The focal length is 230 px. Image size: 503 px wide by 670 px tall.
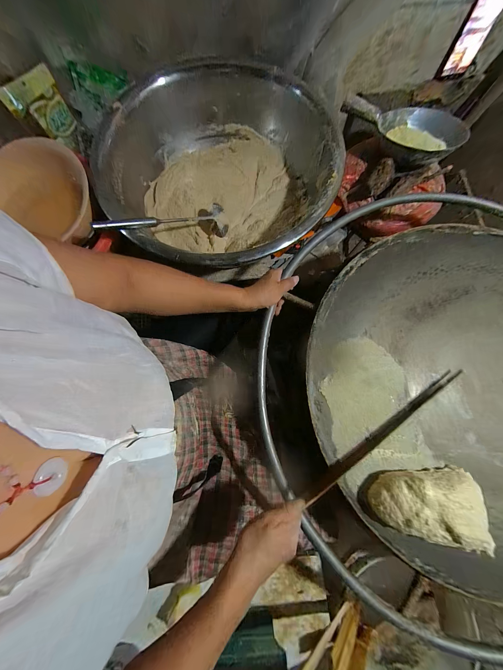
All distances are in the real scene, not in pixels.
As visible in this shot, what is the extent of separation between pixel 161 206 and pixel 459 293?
78.1 centimetres

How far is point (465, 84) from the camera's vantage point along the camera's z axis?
0.722m

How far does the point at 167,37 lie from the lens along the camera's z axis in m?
0.607

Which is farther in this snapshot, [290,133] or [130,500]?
[290,133]

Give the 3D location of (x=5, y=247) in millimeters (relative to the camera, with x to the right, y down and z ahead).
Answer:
(-187, -67, 173)

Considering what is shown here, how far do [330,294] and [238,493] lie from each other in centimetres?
43.3

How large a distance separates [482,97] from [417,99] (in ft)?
0.693

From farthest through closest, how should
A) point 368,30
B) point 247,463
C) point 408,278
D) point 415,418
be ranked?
point 368,30 → point 247,463 → point 408,278 → point 415,418

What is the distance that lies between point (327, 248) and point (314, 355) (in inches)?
16.72

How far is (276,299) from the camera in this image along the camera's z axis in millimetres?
439

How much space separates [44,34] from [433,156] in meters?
1.017

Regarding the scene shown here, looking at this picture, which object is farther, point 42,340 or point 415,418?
point 415,418

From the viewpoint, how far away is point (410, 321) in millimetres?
429

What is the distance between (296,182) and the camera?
0.690 metres

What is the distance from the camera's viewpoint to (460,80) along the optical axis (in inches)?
28.20

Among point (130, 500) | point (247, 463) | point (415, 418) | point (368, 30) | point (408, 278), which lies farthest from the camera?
point (368, 30)

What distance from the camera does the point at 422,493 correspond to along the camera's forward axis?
318 mm

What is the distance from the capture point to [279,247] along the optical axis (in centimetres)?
49.8

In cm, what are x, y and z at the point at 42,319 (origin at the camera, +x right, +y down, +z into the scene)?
(-16.6, -1.2, 18.2)

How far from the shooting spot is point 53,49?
58.0cm

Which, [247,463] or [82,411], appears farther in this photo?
[247,463]

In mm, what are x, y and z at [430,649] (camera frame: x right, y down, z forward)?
(405, 712, 517)

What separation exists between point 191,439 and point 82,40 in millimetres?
1146
